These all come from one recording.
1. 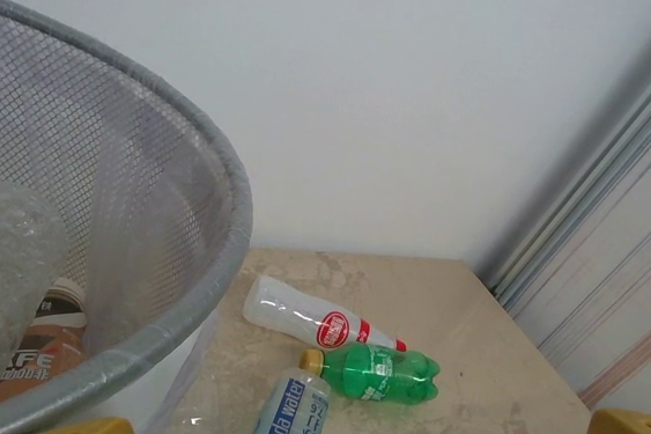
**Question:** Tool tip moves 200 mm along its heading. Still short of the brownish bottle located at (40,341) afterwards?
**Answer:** No

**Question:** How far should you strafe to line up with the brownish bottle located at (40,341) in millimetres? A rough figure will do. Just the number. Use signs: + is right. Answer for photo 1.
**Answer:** -154

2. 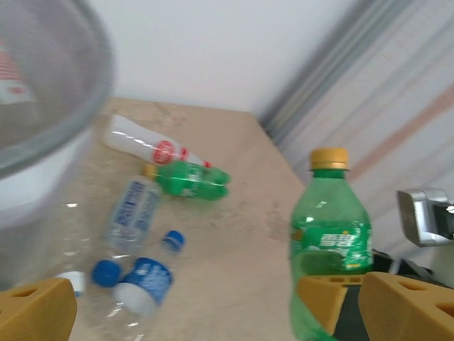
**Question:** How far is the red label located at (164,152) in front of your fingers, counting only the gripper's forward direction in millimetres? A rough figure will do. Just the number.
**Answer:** 418

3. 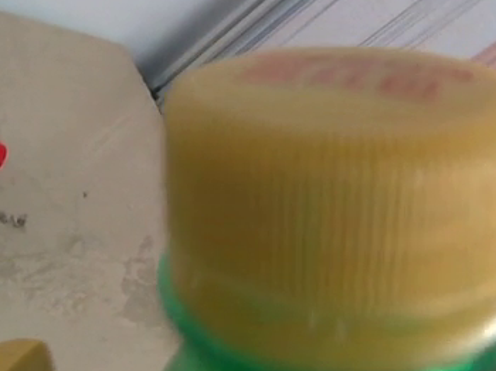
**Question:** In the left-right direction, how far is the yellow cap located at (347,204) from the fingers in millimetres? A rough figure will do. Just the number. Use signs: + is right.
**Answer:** 8

